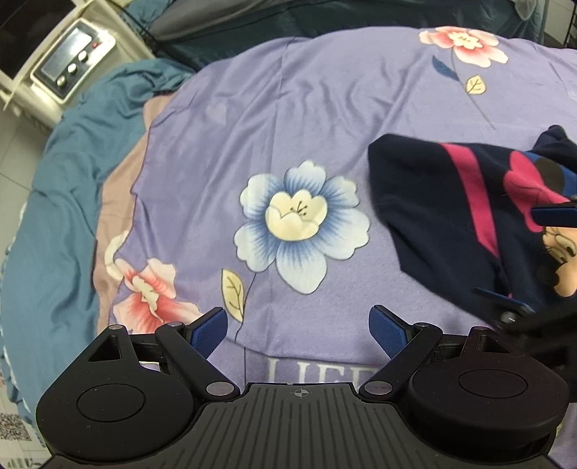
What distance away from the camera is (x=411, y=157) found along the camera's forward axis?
0.236 m

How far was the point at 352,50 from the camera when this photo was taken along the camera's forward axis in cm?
31.4

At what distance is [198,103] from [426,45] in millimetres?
367

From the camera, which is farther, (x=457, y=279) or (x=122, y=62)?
(x=122, y=62)

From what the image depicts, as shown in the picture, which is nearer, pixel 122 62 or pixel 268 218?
pixel 268 218

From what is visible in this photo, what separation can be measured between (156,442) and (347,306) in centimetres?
20.6

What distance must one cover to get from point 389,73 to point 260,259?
0.295m

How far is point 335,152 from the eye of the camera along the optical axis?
27.6 centimetres

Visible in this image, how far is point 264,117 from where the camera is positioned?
31.2 cm

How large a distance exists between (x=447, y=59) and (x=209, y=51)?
0.888 m

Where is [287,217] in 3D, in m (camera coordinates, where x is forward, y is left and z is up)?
(0.270, 0.009, 0.031)

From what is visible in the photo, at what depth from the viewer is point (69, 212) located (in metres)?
0.312

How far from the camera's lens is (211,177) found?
0.307 metres

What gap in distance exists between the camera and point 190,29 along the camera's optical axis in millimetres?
679

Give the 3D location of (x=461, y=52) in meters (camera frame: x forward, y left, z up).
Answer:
(0.275, -0.257, 0.304)

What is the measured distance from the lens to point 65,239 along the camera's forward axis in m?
0.296
